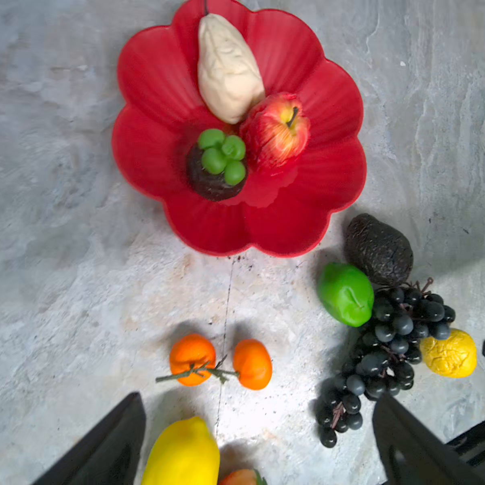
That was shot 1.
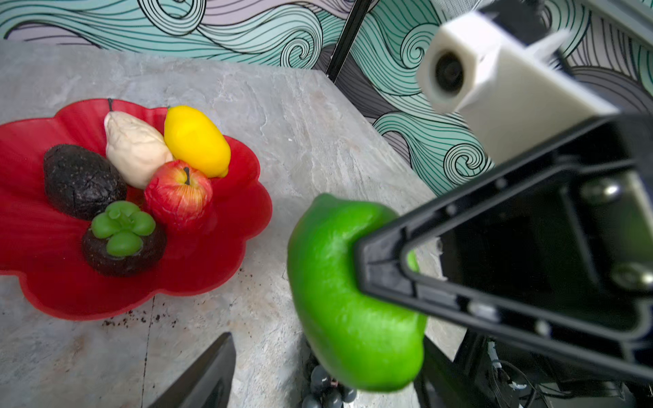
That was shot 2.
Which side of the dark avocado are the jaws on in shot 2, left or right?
Right.

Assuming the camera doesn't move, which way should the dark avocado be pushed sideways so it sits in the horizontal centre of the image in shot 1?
Left.

